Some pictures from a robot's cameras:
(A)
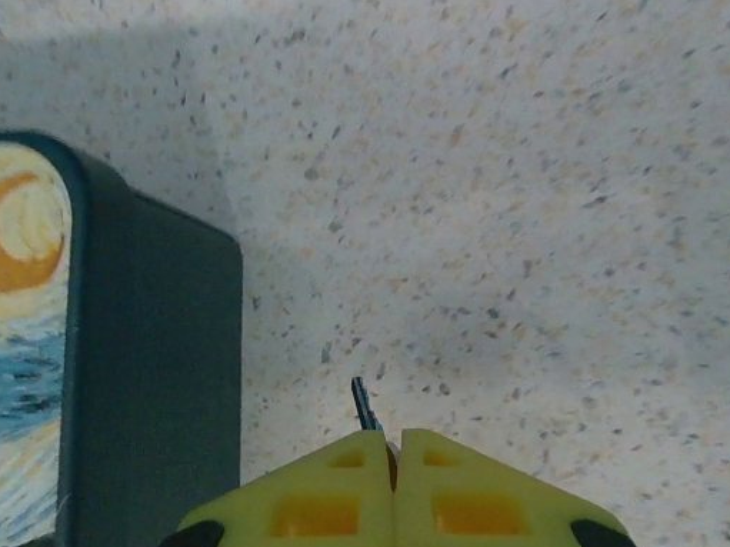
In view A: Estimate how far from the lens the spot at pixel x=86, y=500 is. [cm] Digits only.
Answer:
9.0
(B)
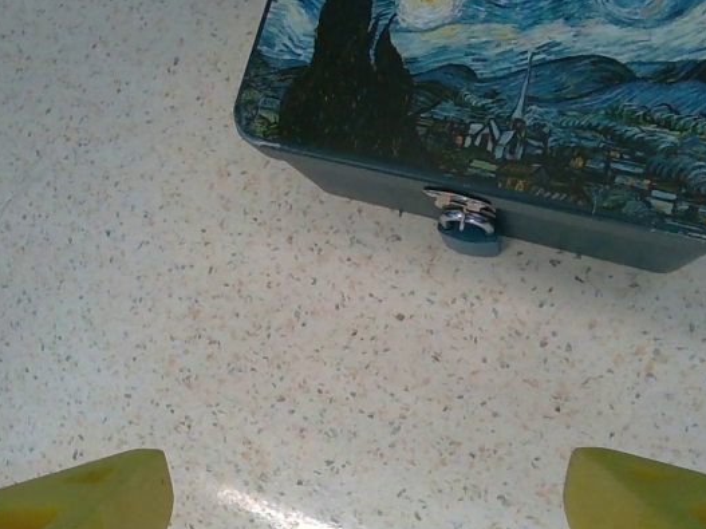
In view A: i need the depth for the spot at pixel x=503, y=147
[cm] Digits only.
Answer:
15.7
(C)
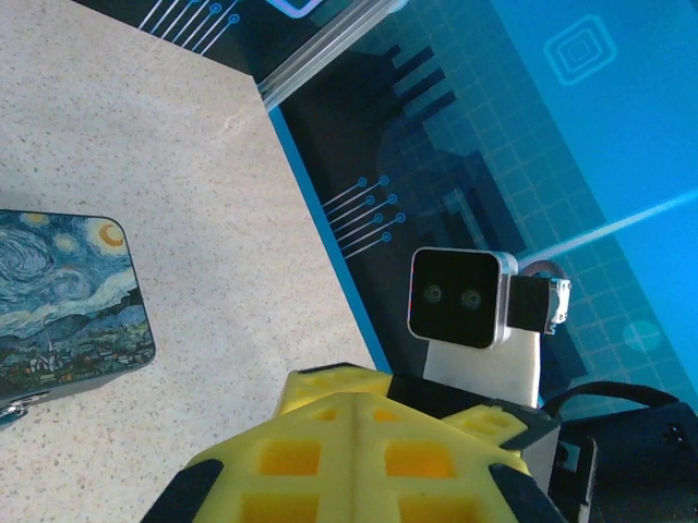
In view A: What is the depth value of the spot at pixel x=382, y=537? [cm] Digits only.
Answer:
6.1
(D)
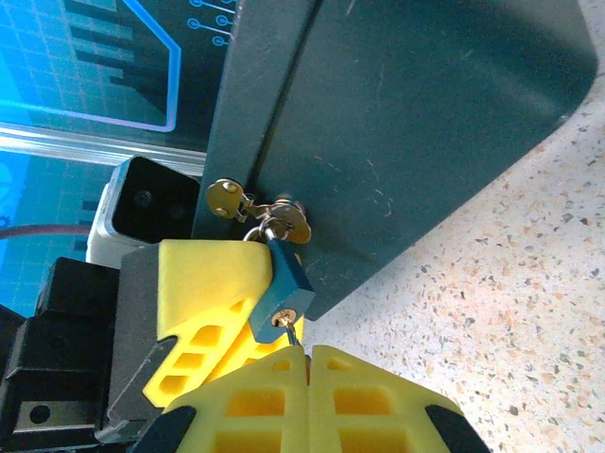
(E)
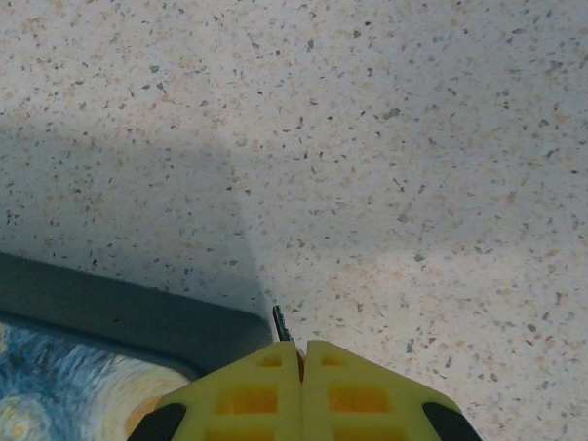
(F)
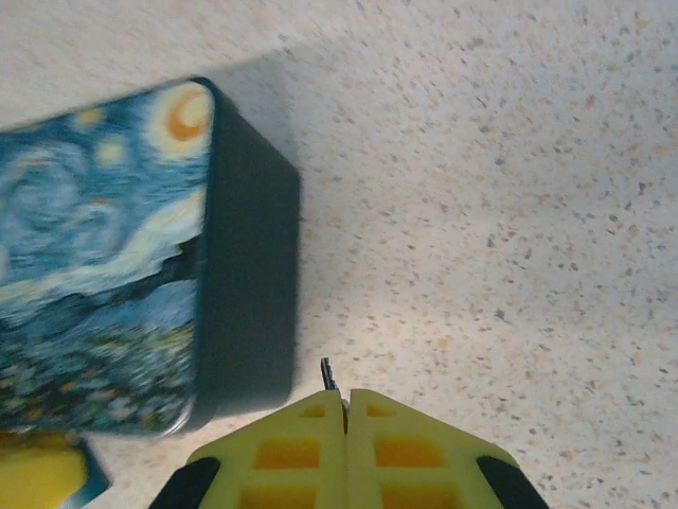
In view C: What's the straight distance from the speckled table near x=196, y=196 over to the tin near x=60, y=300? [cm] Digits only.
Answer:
28.0
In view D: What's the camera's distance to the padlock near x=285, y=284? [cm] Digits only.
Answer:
11.0
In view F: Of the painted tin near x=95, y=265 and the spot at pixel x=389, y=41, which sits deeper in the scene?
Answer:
spot at pixel x=389, y=41
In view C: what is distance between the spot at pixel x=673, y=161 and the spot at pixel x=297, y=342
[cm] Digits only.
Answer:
55.5
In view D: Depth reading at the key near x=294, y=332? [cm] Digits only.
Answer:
12.9
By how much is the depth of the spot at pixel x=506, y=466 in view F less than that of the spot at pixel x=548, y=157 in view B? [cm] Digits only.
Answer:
9.6
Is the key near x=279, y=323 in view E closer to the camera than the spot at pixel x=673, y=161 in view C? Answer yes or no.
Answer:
yes
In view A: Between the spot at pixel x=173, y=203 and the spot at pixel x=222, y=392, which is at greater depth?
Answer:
spot at pixel x=173, y=203
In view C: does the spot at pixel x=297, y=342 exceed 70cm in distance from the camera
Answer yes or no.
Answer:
no
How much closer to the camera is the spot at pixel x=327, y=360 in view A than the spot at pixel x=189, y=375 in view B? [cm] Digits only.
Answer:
11.1
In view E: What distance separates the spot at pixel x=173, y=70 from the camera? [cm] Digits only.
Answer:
17.4
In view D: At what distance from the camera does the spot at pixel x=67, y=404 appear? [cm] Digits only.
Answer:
13.4
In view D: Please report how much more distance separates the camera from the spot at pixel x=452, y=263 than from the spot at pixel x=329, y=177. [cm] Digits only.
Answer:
6.2
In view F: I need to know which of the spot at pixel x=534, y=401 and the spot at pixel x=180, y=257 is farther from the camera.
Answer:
spot at pixel x=534, y=401
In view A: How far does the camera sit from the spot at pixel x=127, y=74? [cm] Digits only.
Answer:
17.8
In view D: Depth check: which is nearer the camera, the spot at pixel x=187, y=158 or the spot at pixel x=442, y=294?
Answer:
spot at pixel x=442, y=294
